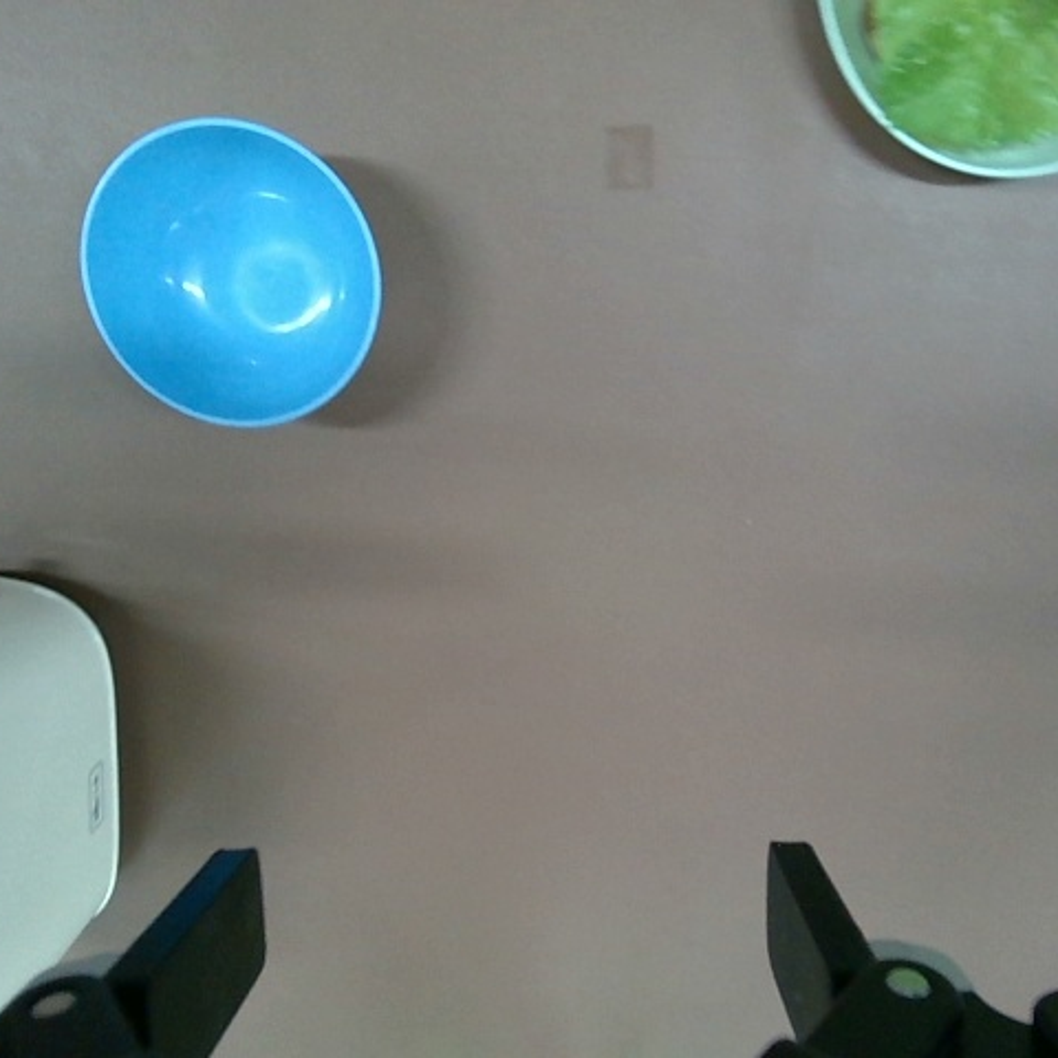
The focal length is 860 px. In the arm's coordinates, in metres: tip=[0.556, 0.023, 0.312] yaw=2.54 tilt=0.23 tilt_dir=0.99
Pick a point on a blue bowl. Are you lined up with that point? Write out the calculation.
Blue bowl: pixel (230, 265)
Where the gripper would land: (549, 469)
Error right in the image ≈ -0.159 m
Error up in the image ≈ 0.112 m
Image right, in the arm's axes = (cos(yaw), sin(yaw)) = (cos(2.54), sin(2.54)) = (-0.824, 0.566)
Image up, in the arm's axes = (-sin(yaw), cos(yaw)) = (-0.566, -0.824)
Move = error right × image right + error up × image up = -0.159 × (-0.824, 0.566) + 0.112 × (-0.566, -0.824) = (0.068, -0.182) m
Goal = tip + move = (0.556, 0.023) + (0.068, -0.182) = (0.624, -0.159) m
Length of the move = √(0.068² + (-0.182)²) = 0.194 m
Lined up (within 0.02 m)? 0.194 ≥ 0.02, so no
